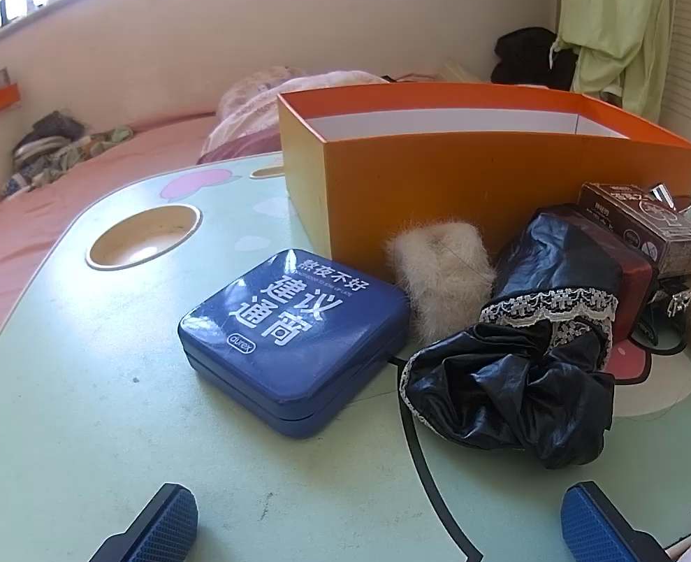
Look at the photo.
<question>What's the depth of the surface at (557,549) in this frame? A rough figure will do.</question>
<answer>It's roughly 92 millimetres from the lens.</answer>
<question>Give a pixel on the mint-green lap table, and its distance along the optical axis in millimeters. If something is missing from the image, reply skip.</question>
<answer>(45,421), 141 millimetres</answer>
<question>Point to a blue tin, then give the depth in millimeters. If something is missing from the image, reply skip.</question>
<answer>(293,340), 137 millimetres</answer>
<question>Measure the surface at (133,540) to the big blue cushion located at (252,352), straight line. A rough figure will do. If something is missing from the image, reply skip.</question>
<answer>skip</answer>
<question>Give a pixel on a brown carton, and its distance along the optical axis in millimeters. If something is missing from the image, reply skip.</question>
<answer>(646,221), 151 millimetres</answer>
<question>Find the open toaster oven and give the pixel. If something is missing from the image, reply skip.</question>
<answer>skip</answer>
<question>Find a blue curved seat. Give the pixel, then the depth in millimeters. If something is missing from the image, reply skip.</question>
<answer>skip</answer>
